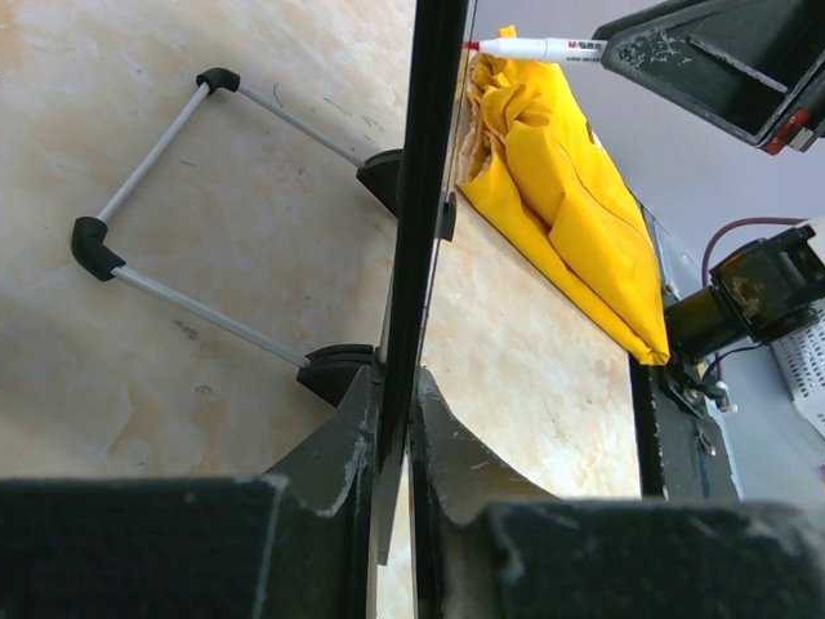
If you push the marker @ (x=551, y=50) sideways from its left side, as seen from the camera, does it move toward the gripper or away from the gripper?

Away from the gripper.

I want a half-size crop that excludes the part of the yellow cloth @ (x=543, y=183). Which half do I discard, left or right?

Right.

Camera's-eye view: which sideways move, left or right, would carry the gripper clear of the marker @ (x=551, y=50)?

Left.

